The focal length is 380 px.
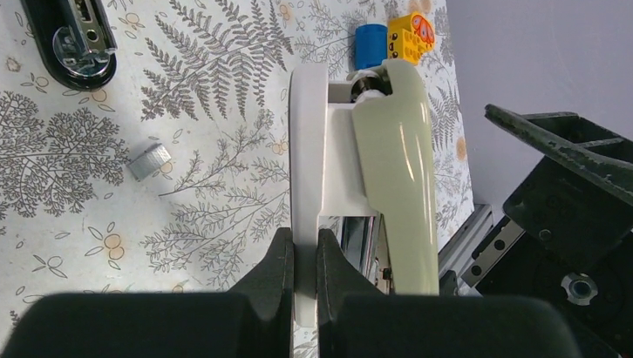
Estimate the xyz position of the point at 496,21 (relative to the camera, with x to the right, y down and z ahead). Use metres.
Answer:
(0.293, -0.257, 0.610)

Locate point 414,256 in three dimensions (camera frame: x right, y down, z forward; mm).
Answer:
(33, 26, 125)

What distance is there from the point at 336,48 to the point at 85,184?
0.888 feet

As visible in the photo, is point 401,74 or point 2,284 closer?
point 401,74

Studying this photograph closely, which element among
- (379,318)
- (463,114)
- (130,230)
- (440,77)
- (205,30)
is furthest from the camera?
(463,114)

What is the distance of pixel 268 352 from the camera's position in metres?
0.05

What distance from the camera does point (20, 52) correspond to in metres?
0.20

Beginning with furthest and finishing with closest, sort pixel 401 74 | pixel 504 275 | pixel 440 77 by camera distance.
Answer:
pixel 440 77, pixel 504 275, pixel 401 74

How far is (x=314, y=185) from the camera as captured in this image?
0.361ft

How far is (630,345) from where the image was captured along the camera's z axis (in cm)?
17.1

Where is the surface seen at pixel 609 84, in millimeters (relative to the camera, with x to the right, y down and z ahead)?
(434, -140, 554)

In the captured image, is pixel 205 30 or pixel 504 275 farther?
pixel 205 30

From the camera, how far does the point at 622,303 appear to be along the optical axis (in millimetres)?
175

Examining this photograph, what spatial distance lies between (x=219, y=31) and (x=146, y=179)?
127mm

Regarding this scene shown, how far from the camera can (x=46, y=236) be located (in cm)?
20.5

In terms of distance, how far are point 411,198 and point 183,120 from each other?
201mm

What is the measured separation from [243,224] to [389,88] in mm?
223

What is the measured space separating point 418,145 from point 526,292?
147mm

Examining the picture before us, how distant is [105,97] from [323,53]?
0.708 ft

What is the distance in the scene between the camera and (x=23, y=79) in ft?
0.65

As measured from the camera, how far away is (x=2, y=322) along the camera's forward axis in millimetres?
191

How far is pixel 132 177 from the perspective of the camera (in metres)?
0.24

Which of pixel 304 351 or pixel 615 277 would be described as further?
pixel 615 277
